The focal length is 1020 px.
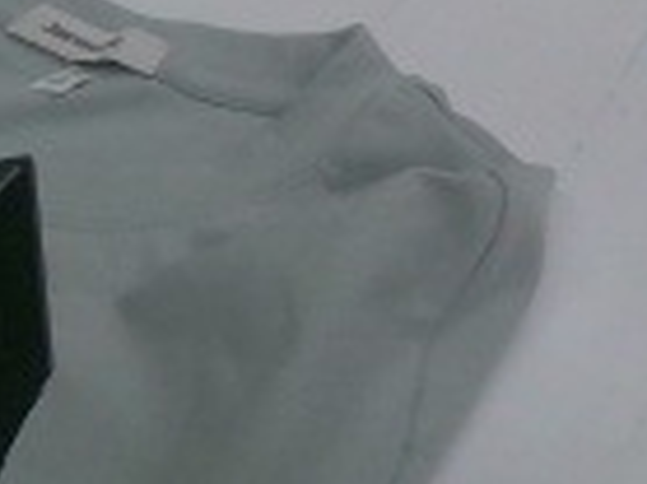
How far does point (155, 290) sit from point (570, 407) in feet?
0.313

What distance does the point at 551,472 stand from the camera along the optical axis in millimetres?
201

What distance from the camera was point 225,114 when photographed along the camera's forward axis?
278 mm

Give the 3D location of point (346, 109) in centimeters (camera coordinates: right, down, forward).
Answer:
(0.6, -3.4, 25.8)

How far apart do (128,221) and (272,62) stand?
6.5 centimetres

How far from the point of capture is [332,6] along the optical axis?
0.997 ft

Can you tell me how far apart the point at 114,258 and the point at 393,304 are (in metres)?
0.071

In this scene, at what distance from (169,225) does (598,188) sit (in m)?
0.106

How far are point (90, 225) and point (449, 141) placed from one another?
0.092 m

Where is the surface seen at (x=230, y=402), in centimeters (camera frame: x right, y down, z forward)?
(-1.9, 3.3, 21.6)

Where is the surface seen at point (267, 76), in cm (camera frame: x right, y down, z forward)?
(-1.6, -4.7, 28.4)

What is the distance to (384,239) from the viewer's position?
0.223 m

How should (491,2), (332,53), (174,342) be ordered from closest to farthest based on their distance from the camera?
(174,342), (332,53), (491,2)

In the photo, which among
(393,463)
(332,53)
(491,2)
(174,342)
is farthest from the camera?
(491,2)

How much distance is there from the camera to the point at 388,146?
9.87 inches

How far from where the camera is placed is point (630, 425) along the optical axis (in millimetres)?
206

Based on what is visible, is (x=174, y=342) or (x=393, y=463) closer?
(x=393, y=463)

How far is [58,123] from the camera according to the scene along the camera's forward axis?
11.11 inches

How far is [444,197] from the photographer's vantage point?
0.218 metres

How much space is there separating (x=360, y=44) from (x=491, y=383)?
0.098m

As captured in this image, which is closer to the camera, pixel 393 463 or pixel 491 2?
pixel 393 463

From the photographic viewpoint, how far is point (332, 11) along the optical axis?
30.3 cm
